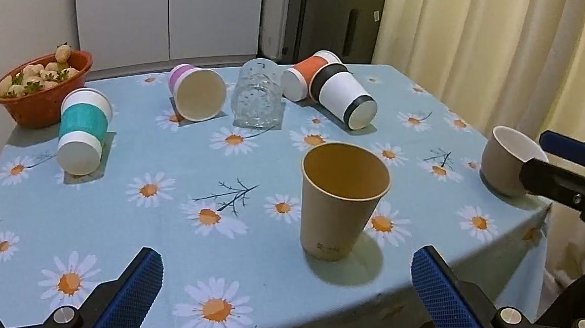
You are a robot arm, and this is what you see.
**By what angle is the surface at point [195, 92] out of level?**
83 degrees

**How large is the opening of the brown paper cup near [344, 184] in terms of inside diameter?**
6.4cm

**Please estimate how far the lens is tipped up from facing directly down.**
52 degrees

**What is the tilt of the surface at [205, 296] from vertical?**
90 degrees

